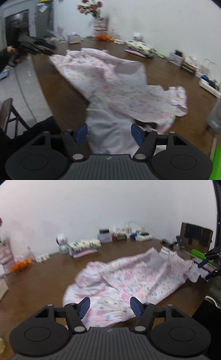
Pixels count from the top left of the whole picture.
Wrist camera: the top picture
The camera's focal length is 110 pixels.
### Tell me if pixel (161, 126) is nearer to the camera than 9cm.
no

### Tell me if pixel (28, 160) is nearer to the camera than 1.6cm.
no

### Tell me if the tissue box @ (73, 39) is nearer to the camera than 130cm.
yes

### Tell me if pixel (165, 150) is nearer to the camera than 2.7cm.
no

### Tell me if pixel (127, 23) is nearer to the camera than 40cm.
no

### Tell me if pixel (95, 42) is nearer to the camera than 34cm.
no

